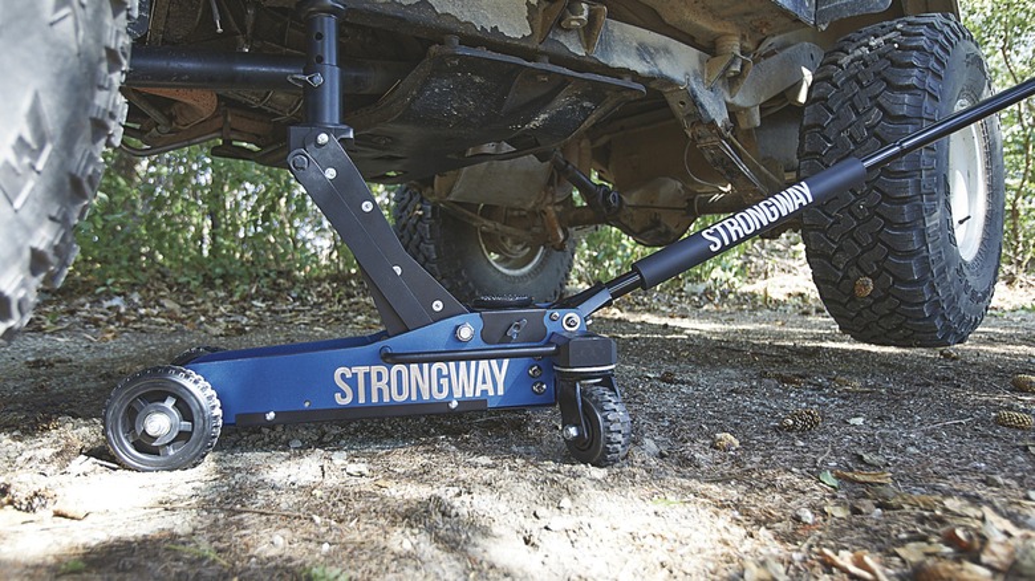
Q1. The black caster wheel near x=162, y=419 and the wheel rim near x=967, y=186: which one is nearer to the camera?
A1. The black caster wheel.

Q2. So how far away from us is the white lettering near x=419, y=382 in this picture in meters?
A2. About 1.54 metres.

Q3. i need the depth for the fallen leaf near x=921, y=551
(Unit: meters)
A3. About 1.16 metres.

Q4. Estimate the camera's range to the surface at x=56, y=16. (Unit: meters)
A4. About 1.15 metres.

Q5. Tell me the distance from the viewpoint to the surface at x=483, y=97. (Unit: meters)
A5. About 1.82 metres.

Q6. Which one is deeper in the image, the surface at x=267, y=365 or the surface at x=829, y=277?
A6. The surface at x=829, y=277.

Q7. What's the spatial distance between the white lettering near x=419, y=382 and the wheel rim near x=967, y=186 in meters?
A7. About 1.56 metres.

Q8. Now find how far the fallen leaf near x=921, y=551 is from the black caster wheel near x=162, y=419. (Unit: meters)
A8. About 1.08 metres.

